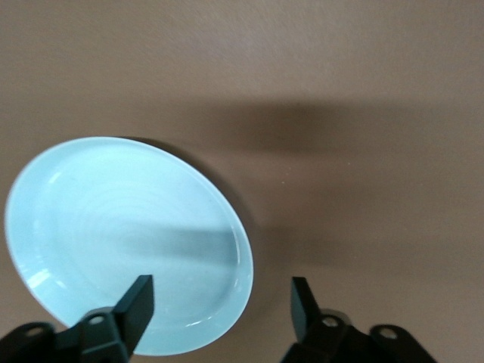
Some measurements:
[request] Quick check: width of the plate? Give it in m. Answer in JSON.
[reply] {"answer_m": 0.189}
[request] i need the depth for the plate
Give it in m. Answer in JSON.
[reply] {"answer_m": 0.225}
